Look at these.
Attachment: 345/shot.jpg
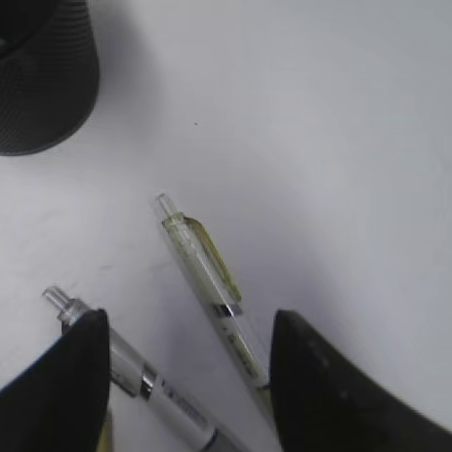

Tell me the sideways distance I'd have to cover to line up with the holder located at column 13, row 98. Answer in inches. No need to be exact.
From here, 2 inches to the left.
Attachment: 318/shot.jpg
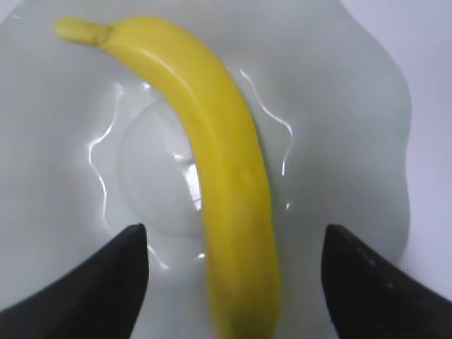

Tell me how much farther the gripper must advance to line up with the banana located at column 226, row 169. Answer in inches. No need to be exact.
2 inches in the pointing direction.
